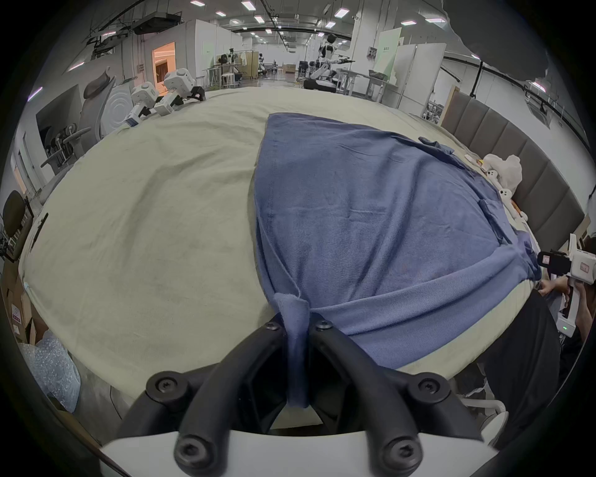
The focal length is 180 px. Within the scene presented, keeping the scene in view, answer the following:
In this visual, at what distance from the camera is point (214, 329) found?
0.104 m

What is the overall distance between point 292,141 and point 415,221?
8.44 inches

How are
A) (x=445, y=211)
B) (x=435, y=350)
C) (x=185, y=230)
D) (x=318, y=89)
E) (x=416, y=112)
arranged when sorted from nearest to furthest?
1. (x=435, y=350)
2. (x=185, y=230)
3. (x=445, y=211)
4. (x=416, y=112)
5. (x=318, y=89)

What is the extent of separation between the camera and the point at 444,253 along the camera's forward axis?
15.3cm

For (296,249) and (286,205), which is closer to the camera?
(296,249)

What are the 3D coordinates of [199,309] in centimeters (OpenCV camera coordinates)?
(-7.3, 5.2, 11.0)

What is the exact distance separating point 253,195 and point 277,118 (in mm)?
250

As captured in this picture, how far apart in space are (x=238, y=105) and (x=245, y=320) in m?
0.598

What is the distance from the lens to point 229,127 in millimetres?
298

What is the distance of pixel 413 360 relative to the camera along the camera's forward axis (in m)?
0.095

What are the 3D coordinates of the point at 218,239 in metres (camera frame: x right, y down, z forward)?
(-0.071, 0.000, 0.145)

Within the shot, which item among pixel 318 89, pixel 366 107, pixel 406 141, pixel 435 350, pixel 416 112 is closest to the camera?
pixel 435 350

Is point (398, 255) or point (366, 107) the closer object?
point (398, 255)

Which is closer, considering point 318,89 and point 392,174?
point 392,174

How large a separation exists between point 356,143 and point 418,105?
3044mm

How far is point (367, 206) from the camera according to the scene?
18.1cm

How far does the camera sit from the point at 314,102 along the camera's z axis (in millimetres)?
505

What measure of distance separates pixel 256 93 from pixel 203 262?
2.704ft

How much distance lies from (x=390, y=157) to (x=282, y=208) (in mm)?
225

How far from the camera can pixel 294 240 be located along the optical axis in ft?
0.484

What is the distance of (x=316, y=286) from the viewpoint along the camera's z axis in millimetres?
129

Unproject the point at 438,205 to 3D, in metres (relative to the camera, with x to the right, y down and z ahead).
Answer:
(0.205, -0.050, 0.202)

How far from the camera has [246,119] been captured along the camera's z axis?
0.334 meters
